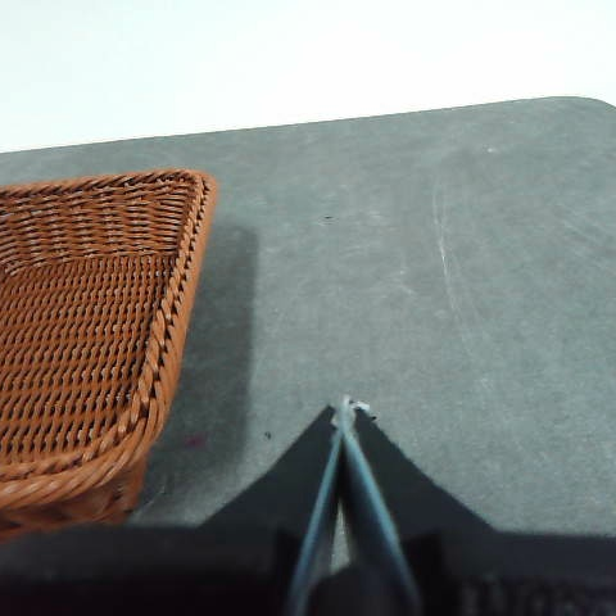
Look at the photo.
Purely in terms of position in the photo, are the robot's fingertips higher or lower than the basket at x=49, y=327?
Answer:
lower
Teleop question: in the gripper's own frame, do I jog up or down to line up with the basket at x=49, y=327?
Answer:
down
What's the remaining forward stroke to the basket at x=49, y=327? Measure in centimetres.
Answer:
around 21.2 centimetres
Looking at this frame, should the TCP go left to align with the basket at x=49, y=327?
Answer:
yep
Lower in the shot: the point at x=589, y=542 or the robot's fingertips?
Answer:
the point at x=589, y=542
